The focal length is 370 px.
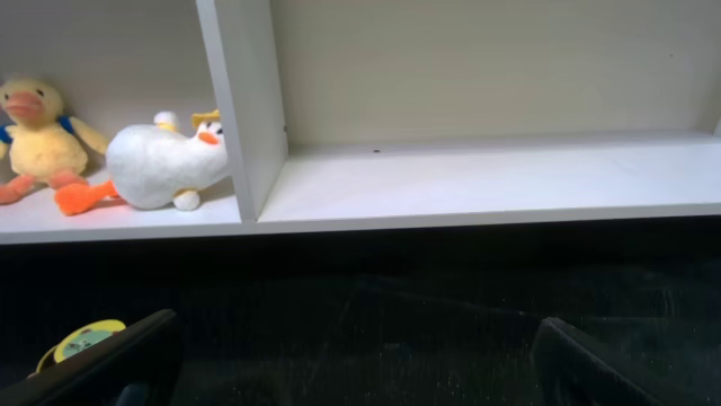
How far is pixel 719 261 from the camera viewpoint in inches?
14.66

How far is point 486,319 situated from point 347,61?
308mm

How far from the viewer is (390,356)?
29.3 centimetres

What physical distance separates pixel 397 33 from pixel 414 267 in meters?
0.257

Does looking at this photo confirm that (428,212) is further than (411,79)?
No

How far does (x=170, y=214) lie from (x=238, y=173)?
8.8 cm

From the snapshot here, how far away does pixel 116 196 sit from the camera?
0.353 metres

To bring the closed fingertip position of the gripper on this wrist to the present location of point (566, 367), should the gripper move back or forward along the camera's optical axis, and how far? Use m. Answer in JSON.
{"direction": "back", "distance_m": 0.017}

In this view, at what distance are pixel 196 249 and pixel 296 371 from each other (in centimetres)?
22.6

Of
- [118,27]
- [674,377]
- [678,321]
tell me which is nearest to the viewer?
[674,377]

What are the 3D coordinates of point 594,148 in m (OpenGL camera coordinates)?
(0.271, 0.067, -0.421)

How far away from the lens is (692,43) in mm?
413

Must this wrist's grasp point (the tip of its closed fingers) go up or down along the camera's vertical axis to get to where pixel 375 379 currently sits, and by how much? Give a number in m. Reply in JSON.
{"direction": "down", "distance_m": 0.099}

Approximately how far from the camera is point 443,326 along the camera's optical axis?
31.7 centimetres

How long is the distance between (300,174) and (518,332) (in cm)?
25.6

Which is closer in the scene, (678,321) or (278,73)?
(678,321)

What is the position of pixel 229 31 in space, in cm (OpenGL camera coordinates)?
(-9.5, 12.9, -26.9)

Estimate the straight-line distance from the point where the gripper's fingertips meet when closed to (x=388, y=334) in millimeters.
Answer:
229

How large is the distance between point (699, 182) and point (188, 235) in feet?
1.529

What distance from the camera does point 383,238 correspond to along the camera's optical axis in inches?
17.18

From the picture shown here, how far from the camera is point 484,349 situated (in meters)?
0.295

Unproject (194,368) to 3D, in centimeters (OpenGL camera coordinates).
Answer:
(-13.1, -12.9, -29.3)

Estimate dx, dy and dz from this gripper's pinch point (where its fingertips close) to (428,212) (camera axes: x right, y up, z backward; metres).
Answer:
(0.059, 0.025, -0.212)

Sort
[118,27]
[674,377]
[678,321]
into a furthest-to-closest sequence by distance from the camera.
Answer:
[118,27] → [678,321] → [674,377]

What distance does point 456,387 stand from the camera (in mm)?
267

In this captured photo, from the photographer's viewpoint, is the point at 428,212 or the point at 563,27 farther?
the point at 563,27

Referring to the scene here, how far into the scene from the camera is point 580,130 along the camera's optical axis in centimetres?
45.8
